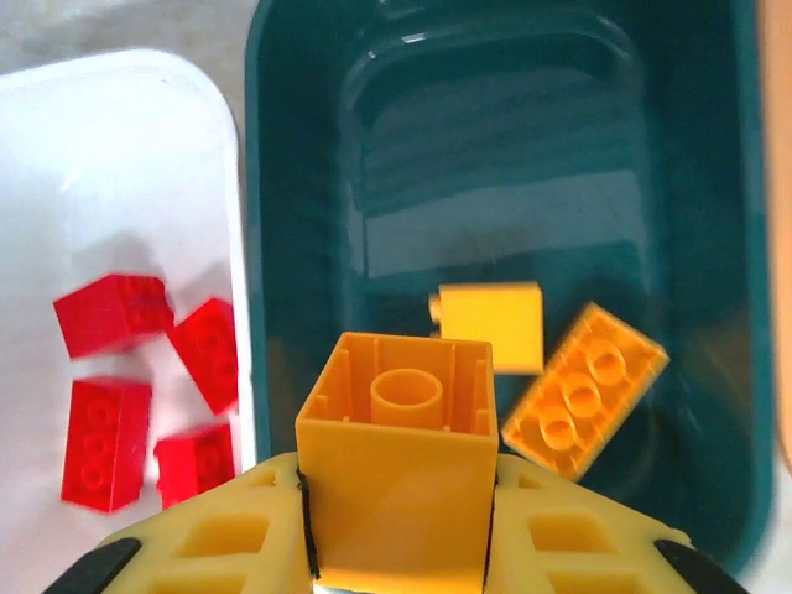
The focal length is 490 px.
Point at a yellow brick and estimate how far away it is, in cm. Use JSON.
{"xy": [397, 423], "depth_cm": 8.1}
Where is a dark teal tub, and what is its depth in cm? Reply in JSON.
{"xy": [564, 145], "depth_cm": 21.2}
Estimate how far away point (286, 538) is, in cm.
6.3
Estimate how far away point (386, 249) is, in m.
0.231
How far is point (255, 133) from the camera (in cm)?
17.8
